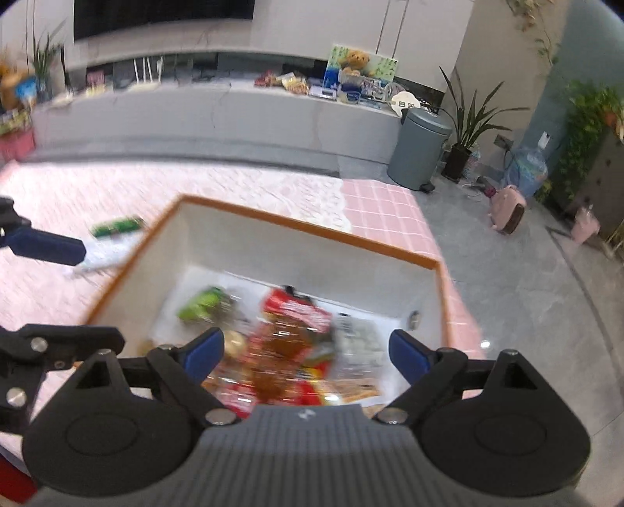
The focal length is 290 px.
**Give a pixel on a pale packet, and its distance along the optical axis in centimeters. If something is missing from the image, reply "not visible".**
(355, 335), 28.8 cm

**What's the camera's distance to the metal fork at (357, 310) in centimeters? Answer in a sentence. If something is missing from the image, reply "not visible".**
not visible

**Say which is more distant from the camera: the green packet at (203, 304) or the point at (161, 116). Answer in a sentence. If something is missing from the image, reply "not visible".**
The point at (161, 116) is the more distant one.

